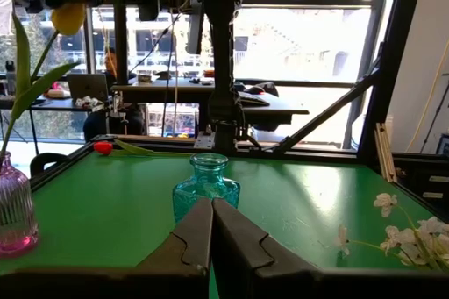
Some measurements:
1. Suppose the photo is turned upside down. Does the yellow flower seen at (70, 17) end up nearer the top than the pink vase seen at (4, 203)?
no
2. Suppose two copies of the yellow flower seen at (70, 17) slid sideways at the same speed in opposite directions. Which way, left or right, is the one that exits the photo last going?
right
